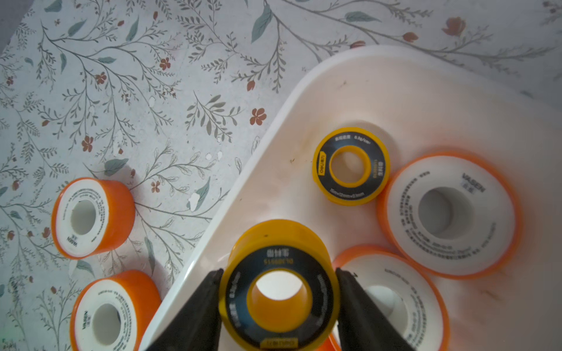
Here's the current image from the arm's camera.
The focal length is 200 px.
**Question:** Assuming the axes x right, y down, z forward, what is the location of the roll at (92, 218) in cm relative to the camera?
**Answer:** (-18.0, 4.3, 19.0)

